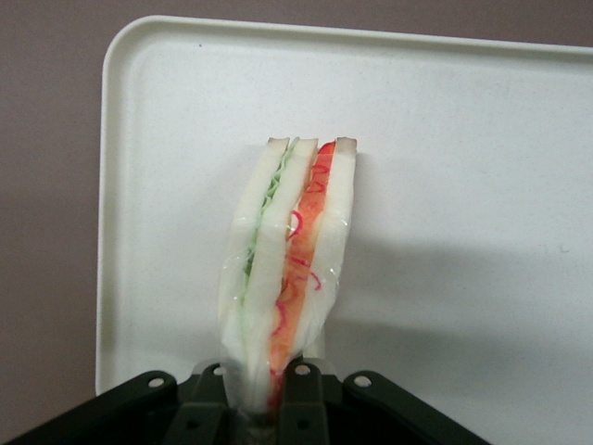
[request] Give me the depth of the surface at x=95, y=36. [m]
[reply] Around 0.219 m.
[request] Camera-to-surface at x=95, y=279 range? [m]
[reply] It's about 0.240 m away.
[request] Between the surface at x=382, y=169 and the surface at x=281, y=246, which is further from where the shot was taken?
[reply] The surface at x=382, y=169 sits farther back.
[request] Give me the depth of the surface at x=282, y=286. [m]
[reply] Approximately 0.141 m.
[request] Measure the surface at x=281, y=246 to the surface at x=95, y=36, straight line. [m]
[reply] About 0.184 m apart.
[request] how far away is the surface at x=386, y=370 from the surface at x=383, y=16
[m]
[reply] The distance is about 0.211 m.
[request] Could you estimate how far the surface at x=383, y=16 is from the camera? [m]
[reply] Estimated at 0.202 m.
[request] How far away does the surface at x=386, y=370 sit from the point where this was shot? [m]
[reply] I'd say 0.227 m.
